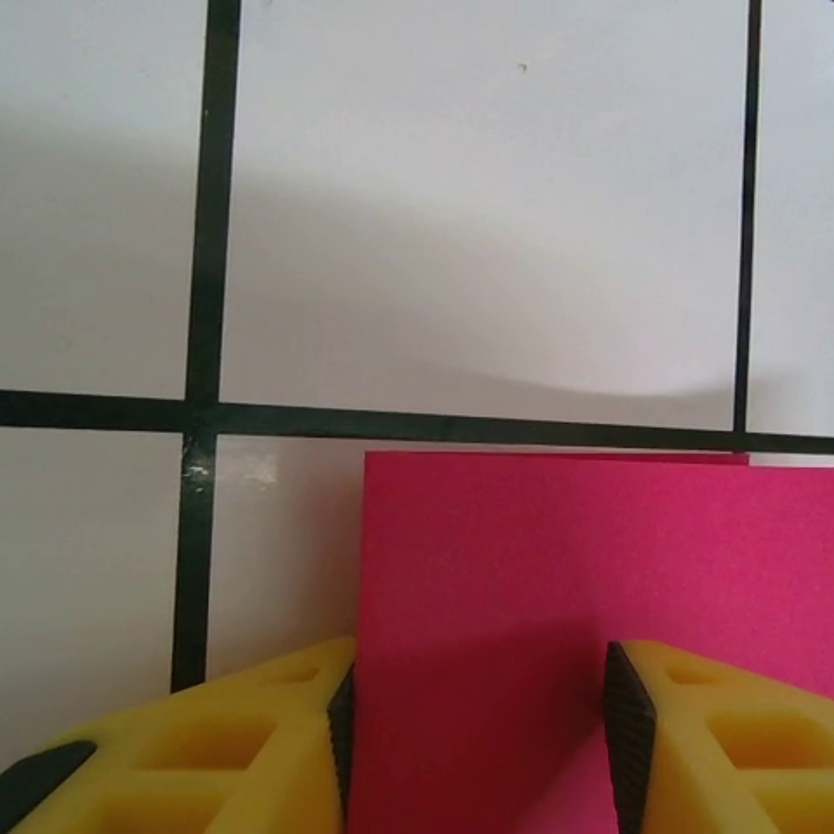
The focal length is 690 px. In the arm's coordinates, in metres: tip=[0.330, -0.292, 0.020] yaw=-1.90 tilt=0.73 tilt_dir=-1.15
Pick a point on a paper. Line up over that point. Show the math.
Paper: pixel (626, 574)
Where the gripper would land: (493, 671)
Gap right in the picture ~ 0.015 m
Gap up in the picture ~ 0.014 m
Picture right, in the arm's axes = (cos(yaw), sin(yaw)) = (cos(-1.90), sin(-1.90)) = (-0.323, -0.946)
Picture up, in the arm's axes = (-sin(yaw), cos(yaw)) = (0.946, -0.323)
Move = gap right * picture right + gap up * picture up = 0.015 * (-0.323, -0.946) + 0.014 * (0.946, -0.323) = (0.008, -0.019) m
Goal = tip + move = (0.330, -0.292) + (0.008, -0.019) = (0.338, -0.311) m
Distance to move = sqrt(0.008**2 + (-0.019)**2) = 0.021 m
Lined up before the move (within 0.02 m)? 0.021 >= 0.02, so no
